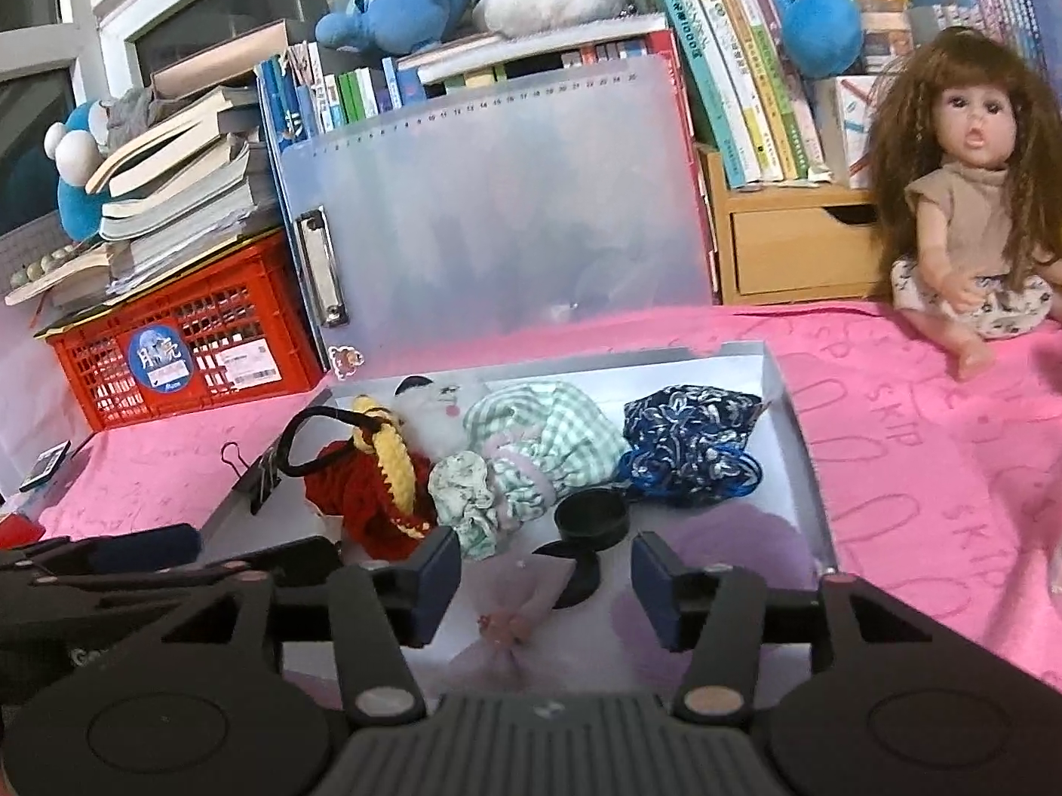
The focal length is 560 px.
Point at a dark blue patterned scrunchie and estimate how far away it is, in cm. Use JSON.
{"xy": [687, 446], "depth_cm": 25.2}
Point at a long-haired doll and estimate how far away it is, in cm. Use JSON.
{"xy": [966, 228], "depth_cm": 30.4}
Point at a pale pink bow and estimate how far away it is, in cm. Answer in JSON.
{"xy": [510, 623], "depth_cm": 19.9}
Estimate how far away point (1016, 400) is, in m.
0.256
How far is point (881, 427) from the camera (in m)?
0.274
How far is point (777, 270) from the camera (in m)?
0.423
